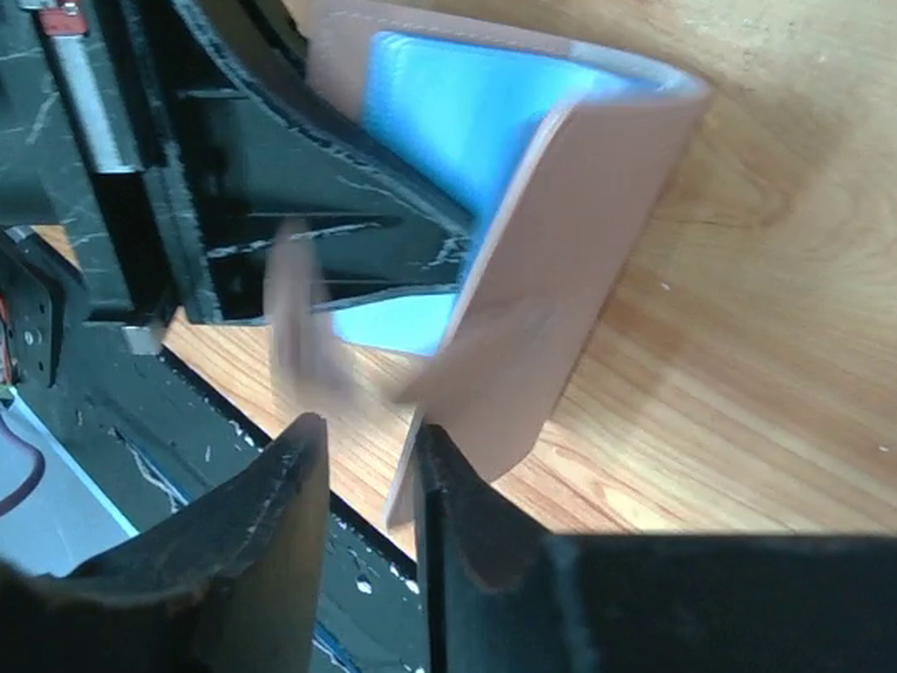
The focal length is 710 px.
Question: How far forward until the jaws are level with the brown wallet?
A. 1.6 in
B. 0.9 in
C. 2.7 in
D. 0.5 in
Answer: A.

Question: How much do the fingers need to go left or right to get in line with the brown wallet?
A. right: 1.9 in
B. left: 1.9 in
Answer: A.

